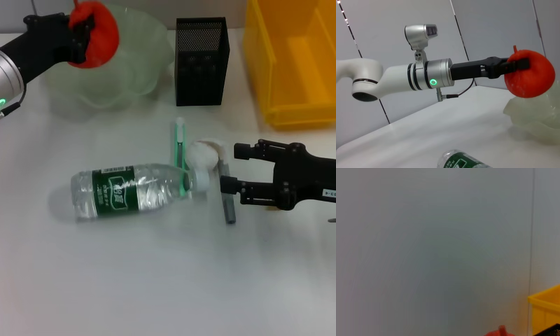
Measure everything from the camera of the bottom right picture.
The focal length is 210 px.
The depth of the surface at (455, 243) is 13.3 inches.
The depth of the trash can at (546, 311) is 15.2 inches.
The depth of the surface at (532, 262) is 18.5 inches.
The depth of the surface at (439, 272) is 12.8 inches.
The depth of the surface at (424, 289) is 12.3 inches.
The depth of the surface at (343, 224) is 9.4 inches.
